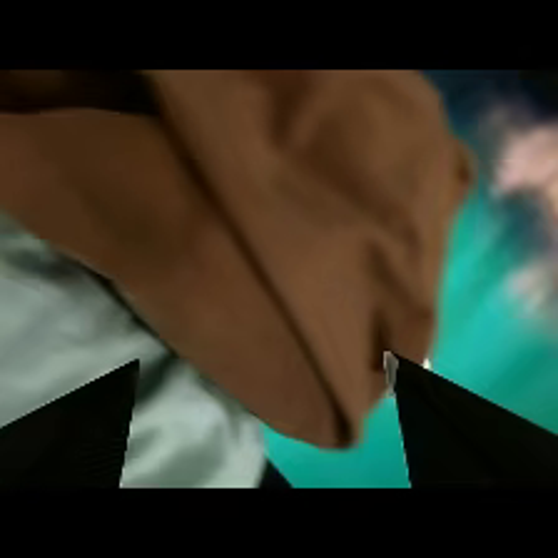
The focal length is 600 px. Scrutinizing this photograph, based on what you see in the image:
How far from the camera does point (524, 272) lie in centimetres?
38.9

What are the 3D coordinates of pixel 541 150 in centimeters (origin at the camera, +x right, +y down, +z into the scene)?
(17.5, -8.6, 37.2)

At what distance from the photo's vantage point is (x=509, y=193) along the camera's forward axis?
0.37 meters

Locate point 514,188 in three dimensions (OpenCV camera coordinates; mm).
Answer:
(158, -63, 373)

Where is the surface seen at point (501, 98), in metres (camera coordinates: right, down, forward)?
(0.144, -0.114, 0.357)

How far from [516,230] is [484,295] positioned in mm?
46

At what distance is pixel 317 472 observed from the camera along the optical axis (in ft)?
1.24

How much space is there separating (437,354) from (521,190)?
0.12 metres

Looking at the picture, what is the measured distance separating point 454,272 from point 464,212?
0.123 feet

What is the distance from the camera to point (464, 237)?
1.217ft

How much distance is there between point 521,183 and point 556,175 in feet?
0.09

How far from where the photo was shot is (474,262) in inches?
14.85

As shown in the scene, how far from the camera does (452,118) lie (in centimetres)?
35.0

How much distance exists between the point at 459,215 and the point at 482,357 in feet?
0.32

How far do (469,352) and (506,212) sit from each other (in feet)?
0.30

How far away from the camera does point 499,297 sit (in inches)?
15.28

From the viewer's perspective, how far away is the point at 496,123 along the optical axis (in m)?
0.36

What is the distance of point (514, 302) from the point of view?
39.2 centimetres
